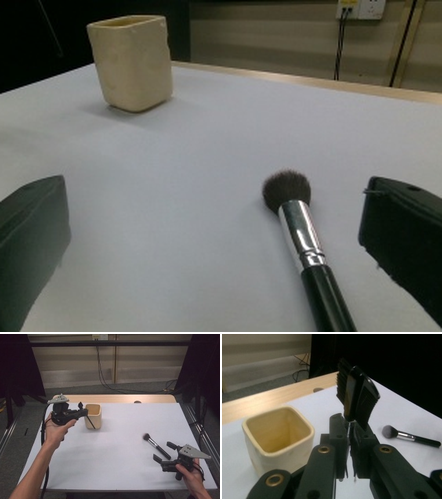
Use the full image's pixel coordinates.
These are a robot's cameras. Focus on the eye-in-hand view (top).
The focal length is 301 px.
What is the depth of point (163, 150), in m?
0.31
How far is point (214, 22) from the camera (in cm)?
158.4
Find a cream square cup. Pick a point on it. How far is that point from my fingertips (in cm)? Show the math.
Where the fingertips would meet: at (209, 183), depth: about 11.2 cm
Cream square cup: at (132, 63), depth: about 36.3 cm
Forward = object depth - fingertip depth = 36.3 - 11.2 = 25.1 cm
Right of the fingertips: about -7.4 cm
Down from the fingertips: about -13.1 cm
Straight-line distance = sqrt(forward^2 + right^2 + down^2) = sqrt(25.1^2 + (-7.4)^2 + (-13.1)^2) = 29.3 cm
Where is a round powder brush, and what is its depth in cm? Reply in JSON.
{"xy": [303, 240], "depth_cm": 17.6}
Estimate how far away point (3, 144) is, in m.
0.36
